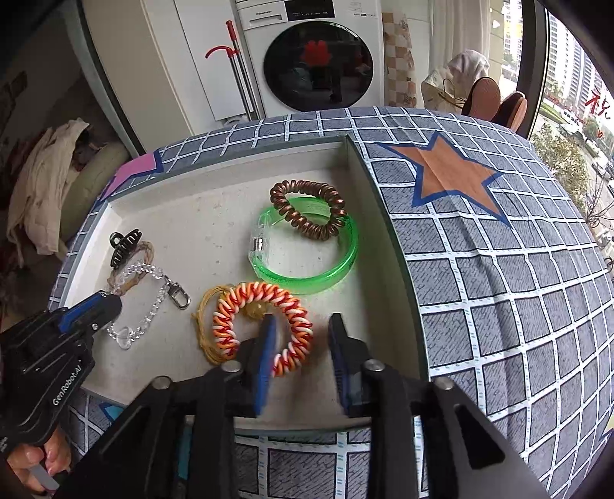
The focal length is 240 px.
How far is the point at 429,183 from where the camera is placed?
0.608 feet

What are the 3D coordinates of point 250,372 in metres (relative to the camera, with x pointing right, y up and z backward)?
(-0.018, -0.039, -0.077)

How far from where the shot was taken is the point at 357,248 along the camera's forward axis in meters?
0.16

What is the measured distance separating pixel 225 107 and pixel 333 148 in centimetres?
109.2

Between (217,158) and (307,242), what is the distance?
125 mm

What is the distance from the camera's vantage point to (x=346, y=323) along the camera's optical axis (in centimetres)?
13.2

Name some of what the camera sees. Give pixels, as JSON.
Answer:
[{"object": "brown coil tie", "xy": [307, 207]}, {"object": "green bangle", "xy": [307, 276]}, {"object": "yellow cord", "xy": [203, 326]}]

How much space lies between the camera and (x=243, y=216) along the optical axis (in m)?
0.19

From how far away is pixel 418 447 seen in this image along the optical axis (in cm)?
8.5

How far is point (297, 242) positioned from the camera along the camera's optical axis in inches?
6.61

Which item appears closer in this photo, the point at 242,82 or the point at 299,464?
the point at 299,464

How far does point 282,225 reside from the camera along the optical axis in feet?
0.58

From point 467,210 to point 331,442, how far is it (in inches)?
7.90

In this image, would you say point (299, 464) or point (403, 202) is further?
point (403, 202)

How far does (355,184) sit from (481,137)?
24.7 centimetres

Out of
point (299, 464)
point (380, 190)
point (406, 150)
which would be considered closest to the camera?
point (299, 464)

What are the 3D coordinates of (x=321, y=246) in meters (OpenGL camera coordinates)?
(0.015, 0.011, -0.163)

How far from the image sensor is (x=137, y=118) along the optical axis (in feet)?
2.15
